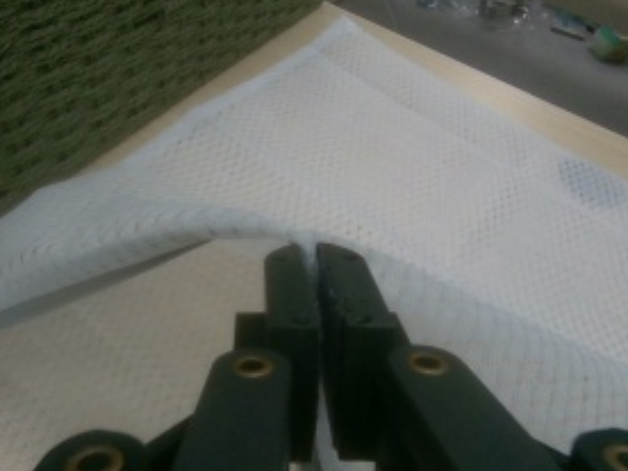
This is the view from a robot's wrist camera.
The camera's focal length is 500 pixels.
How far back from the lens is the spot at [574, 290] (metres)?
0.311 m
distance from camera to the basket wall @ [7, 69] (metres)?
0.213 m
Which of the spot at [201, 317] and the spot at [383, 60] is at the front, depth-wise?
the spot at [201, 317]
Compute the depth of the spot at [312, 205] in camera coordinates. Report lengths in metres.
0.310 m
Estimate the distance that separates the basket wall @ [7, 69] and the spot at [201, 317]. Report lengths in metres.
0.147 m
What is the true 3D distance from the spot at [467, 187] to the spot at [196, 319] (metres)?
0.209 m
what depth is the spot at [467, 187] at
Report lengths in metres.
0.351 m
